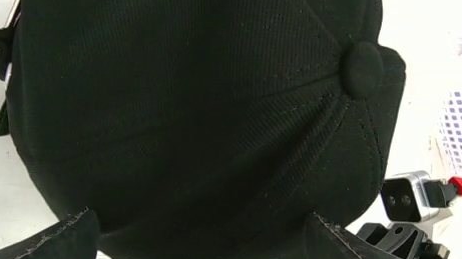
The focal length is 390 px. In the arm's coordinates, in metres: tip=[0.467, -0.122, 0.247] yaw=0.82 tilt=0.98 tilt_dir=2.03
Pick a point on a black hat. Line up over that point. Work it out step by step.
Black hat: pixel (204, 94)
Where the gripper would land: (193, 220)
Gap right in the picture: about -0.002 m
Gap up in the picture: about 0.047 m
Picture right, in the arm's axes = (cos(yaw), sin(yaw)) = (cos(0.82), sin(0.82)) = (0.682, 0.731)
Picture up, in the arm's axes = (-sin(yaw), cos(yaw)) = (-0.731, 0.682)
Move = gap right * picture right + gap up * picture up = -0.002 * (0.682, 0.731) + 0.047 * (-0.731, 0.682) = (-0.036, 0.031) m
New position = tip + move = (0.467, -0.122) + (-0.036, 0.031) = (0.431, -0.091) m
Length of the move = sqrt((-0.036)^2 + 0.031^2) = 0.048 m
Lined up before moving (within 0.02 m)? 0.048 >= 0.02, so no
